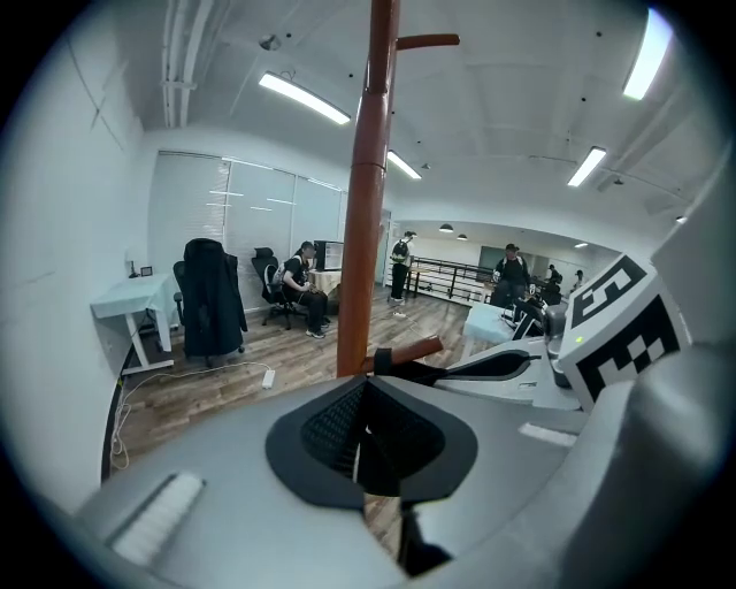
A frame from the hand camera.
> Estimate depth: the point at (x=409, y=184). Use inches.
176.9 in
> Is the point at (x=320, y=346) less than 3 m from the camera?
Yes
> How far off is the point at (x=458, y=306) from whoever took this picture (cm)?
422.6 cm
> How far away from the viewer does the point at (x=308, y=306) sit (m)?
2.169 m
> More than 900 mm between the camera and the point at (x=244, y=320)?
Yes
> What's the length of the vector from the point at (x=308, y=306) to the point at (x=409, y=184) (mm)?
4511 mm
